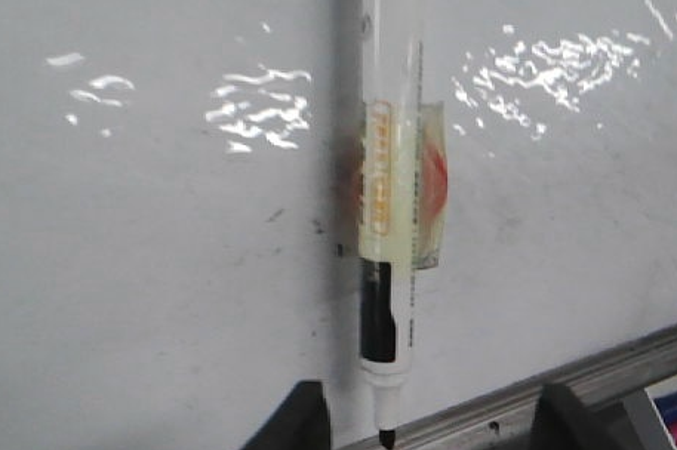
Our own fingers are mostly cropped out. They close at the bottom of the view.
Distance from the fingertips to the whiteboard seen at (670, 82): 18.6 centimetres.
